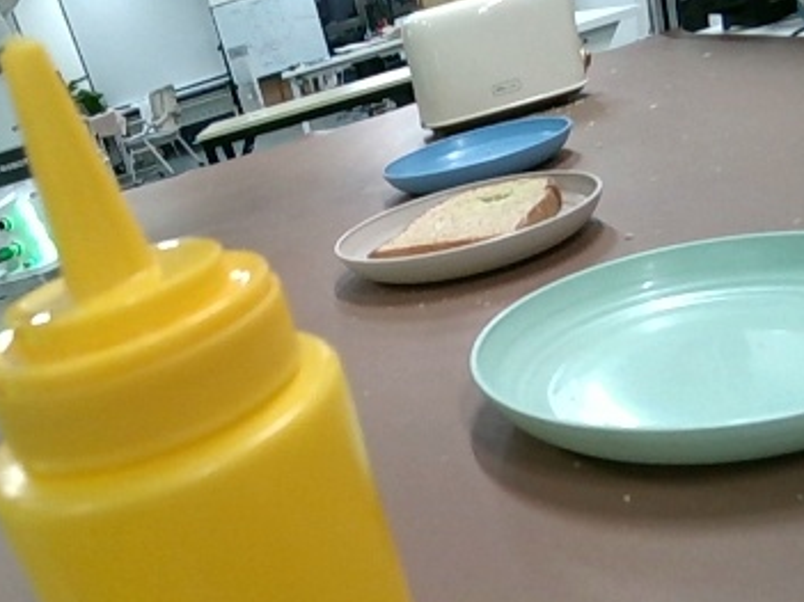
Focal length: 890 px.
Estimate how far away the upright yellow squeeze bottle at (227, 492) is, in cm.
10.6
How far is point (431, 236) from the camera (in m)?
0.639
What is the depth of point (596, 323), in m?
0.438
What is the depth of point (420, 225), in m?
0.675
